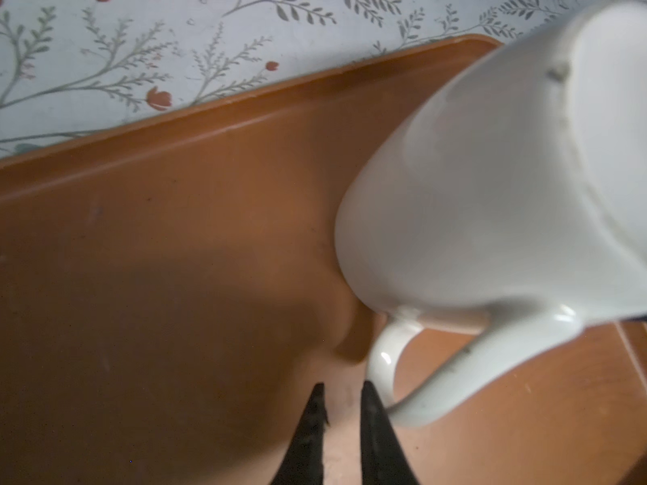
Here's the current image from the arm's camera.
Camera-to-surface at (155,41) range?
14.2 centimetres.
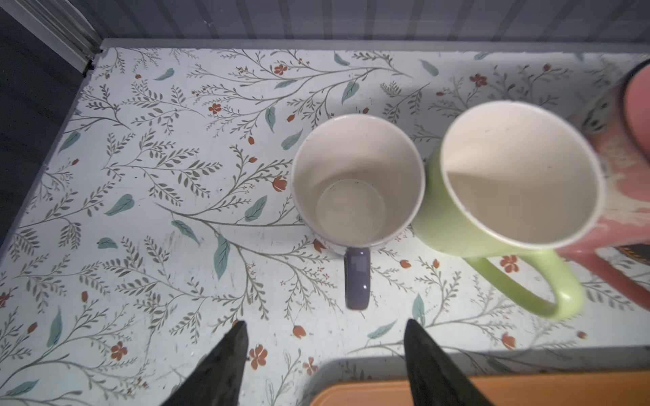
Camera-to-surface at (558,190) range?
13.4 centimetres.
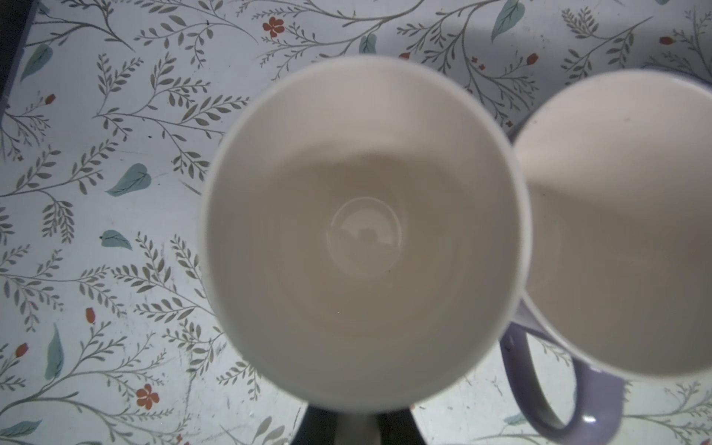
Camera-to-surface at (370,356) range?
7.6 centimetres.
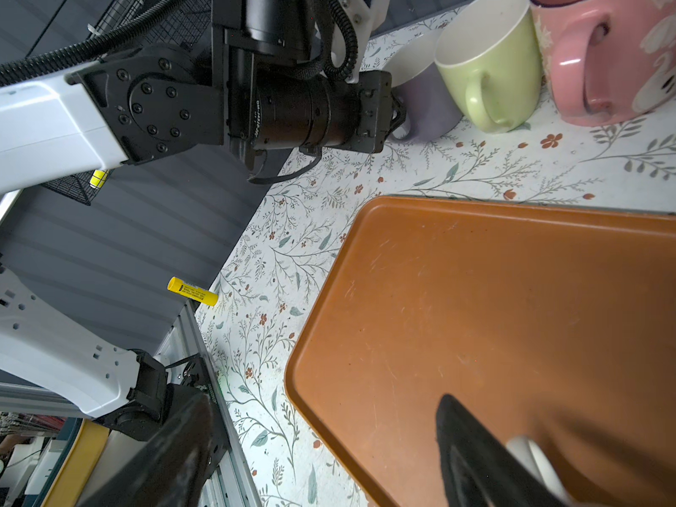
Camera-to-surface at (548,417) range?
20.3 centimetres.
